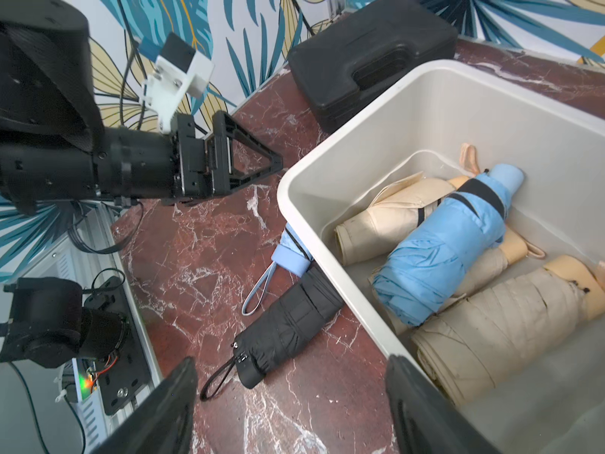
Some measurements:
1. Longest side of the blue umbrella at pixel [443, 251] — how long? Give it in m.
Approx. 0.172 m
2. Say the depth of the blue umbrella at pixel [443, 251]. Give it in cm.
Approx. 22.5 cm
